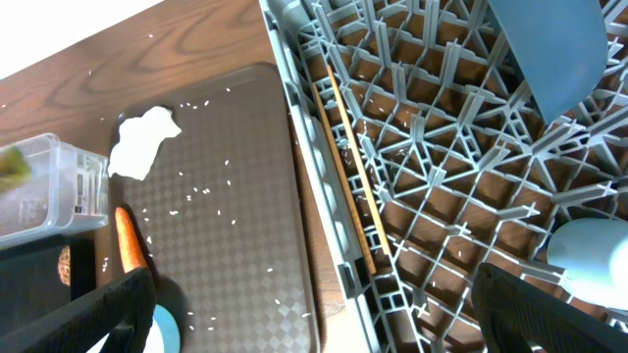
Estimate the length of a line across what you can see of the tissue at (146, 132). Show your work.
Physical span ≈ 12.7 cm
Endpoints: (116, 172), (165, 109)
Apparent span = √((165 − 116)² + (172 − 109)²) = 80 px
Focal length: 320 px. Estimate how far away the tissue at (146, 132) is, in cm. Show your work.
Distance = focal length × physical span ÷ apparent span = 320 × 12.7 ÷ 80 = 50.8 cm
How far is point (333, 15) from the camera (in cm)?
41.5
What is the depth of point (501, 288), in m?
0.080
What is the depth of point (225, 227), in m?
0.428
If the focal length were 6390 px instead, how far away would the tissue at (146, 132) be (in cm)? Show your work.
Distance = focal length × physical span ÷ apparent span = 6390 × 12.7 ÷ 80 = 1014.4 cm
